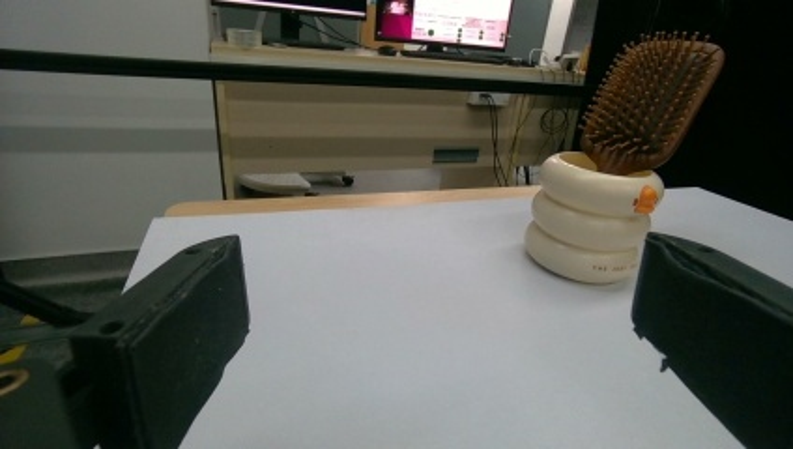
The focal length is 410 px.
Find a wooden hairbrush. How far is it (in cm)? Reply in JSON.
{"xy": [651, 94], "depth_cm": 35.0}
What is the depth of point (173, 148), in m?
1.287
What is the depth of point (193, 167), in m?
1.335
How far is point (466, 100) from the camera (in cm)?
160.0
